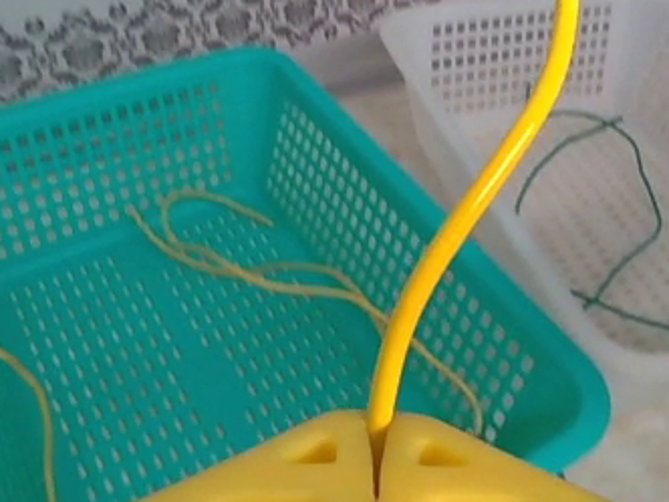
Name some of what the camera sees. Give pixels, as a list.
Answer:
- dark green wire [649,192]
- yellow cable [547,81]

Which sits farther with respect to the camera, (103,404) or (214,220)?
(214,220)

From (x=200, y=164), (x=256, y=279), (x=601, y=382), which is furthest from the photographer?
(x=200, y=164)

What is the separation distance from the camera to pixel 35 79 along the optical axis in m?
0.59

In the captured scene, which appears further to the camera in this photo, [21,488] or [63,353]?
[63,353]

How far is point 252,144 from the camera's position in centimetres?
56.1

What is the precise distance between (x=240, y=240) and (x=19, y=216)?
14.3cm

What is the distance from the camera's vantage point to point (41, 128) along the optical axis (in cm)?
48.6

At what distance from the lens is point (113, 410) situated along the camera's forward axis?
1.520 ft

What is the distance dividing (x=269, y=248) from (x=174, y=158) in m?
0.09

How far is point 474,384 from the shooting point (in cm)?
42.5

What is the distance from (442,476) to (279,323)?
0.43 m

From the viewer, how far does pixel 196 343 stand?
0.49 m

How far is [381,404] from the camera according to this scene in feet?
0.30

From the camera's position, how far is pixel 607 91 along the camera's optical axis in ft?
2.19

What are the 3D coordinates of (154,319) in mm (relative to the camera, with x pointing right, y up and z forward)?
(-112, -42, 506)

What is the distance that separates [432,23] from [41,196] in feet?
1.00

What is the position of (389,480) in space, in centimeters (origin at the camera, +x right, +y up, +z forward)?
(0.5, -2.1, 7.7)
